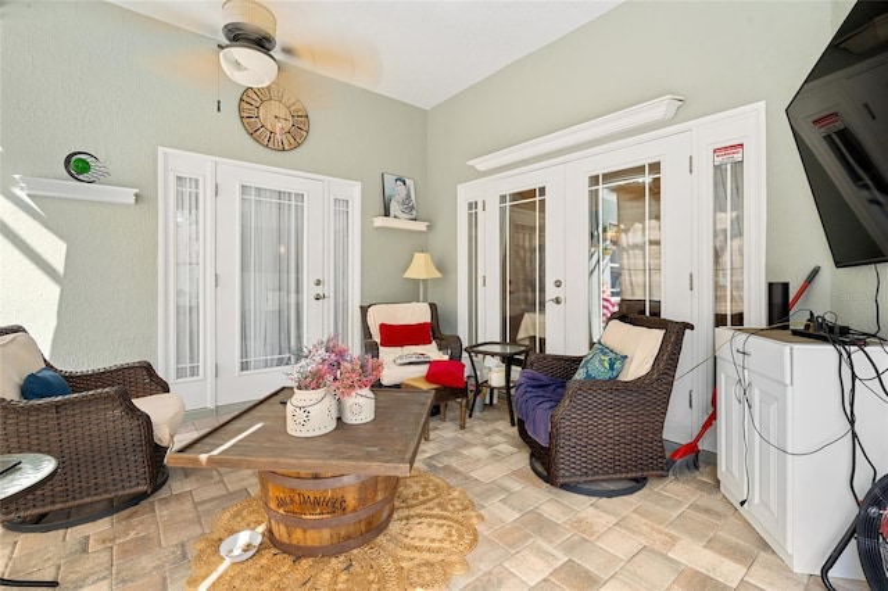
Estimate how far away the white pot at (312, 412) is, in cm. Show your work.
Edges: (285, 412), (338, 412)
Real span ≈ 23.1 cm
Span in the image = 338 - 285 = 53 px
Focal length ≈ 400 px
Depth = focal length * real span / span in the image = 400 * 23.1 / 53 = 174.3 cm
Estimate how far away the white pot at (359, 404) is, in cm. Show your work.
Edges: (358, 389), (358, 424)
Real span ≈ 16.5 cm
Span in the image = 424 - 389 = 35 px
Depth = focal length * real span / span in the image = 400 * 16.5 / 35 = 188.6 cm
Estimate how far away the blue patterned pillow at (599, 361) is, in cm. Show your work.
Edges: (573, 379), (626, 356)
Real span ≈ 35.6 cm
Span in the image = sqrt((626 - 573)^2 + (379 - 356)^2) = 58 px
Depth = focal length * real span / span in the image = 400 * 35.6 / 58 = 245.5 cm
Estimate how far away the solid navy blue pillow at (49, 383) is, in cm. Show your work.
Edges: (20, 392), (70, 386)
Real span ≈ 24.5 cm
Span in the image = sqrt((70 - 20)^2 + (392 - 386)^2) = 50 px
Depth = focal length * real span / span in the image = 400 * 24.5 / 50 = 196.0 cm
